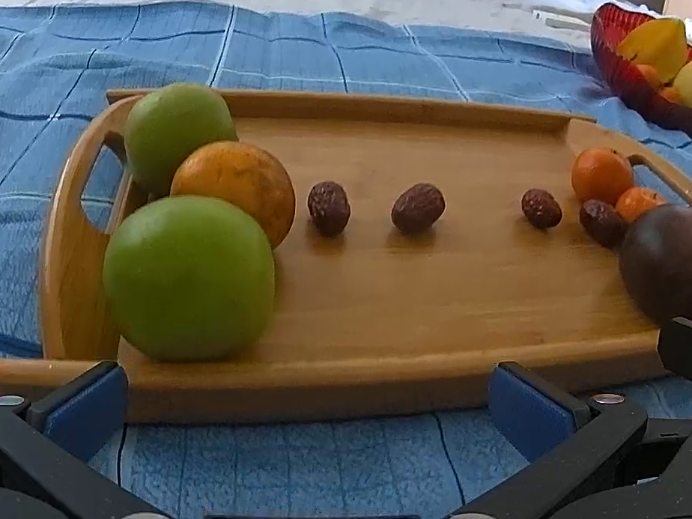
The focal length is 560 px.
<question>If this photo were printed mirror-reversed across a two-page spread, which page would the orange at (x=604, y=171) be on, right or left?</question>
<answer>Left.</answer>
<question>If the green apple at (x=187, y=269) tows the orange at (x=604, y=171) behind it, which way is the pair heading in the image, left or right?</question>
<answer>Left.</answer>
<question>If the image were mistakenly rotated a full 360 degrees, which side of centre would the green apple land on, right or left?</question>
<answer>Left.</answer>
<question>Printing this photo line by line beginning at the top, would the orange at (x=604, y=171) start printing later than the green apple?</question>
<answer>No.</answer>
